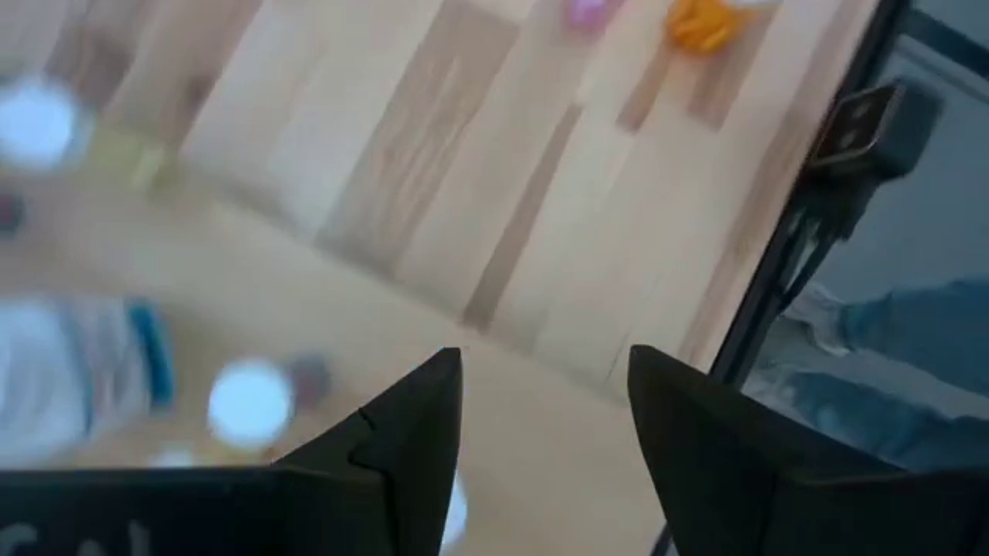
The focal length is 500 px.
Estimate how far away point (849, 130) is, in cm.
26.7
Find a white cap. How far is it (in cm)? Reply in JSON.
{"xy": [252, 403], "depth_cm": 16.5}
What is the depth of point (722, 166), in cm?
29.3
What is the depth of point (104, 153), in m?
0.222
